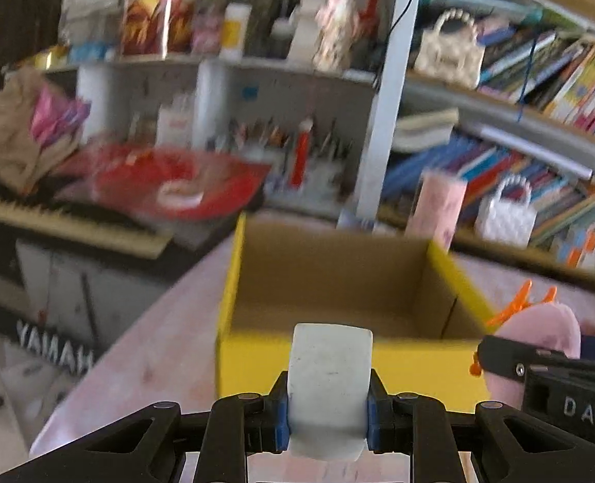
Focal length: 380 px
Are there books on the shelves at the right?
Yes, there are.
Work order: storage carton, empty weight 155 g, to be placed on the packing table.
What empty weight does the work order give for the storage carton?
The work order gives an empty weight of 155 g.
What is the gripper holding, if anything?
The gripper is holding a white block with rounded edges between its fingers.
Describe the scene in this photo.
A black gripper is in front of an open box with yellow sides on a pale pink table. Behind it are cluttered shelves with books, small white handbag-shaped items and various containers. A Yamaha keyboard with a red item and some fabric on top of it stands at the left.
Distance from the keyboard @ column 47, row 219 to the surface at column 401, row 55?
71.8 cm
